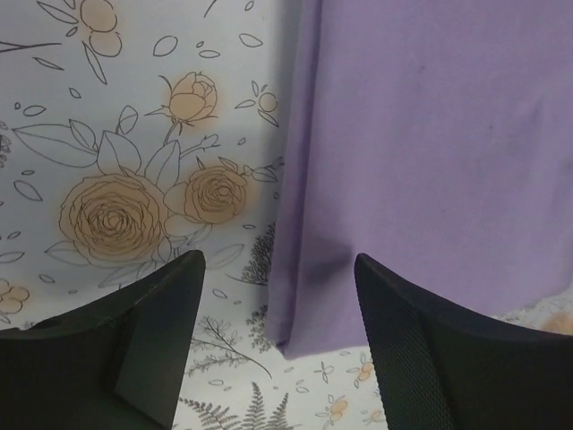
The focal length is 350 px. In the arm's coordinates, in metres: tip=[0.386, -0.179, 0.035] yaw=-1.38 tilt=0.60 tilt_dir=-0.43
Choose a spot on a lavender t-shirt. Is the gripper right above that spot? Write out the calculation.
Lavender t-shirt: pixel (430, 134)
Going straight down, the gripper lands at: (270, 253)
Gap right in the image: about 0.069 m
Gap up in the image: about 0.049 m
Image right, in the arm's axes = (cos(yaw), sin(yaw)) = (cos(-1.38), sin(-1.38)) = (0.190, -0.982)
Image up, in the arm's axes = (-sin(yaw), cos(yaw)) = (0.982, 0.190)
Move = gap right * image right + gap up * image up = 0.069 * (0.190, -0.982) + 0.049 * (0.982, 0.190) = (0.061, -0.058) m
Goal = tip + move = (0.386, -0.179) + (0.061, -0.058) = (0.447, -0.237) m
Length of the move = sqrt(0.061^2 + (-0.058)^2) = 0.084 m
Lined up (within 0.02 m)? 0.084 >= 0.02, so no
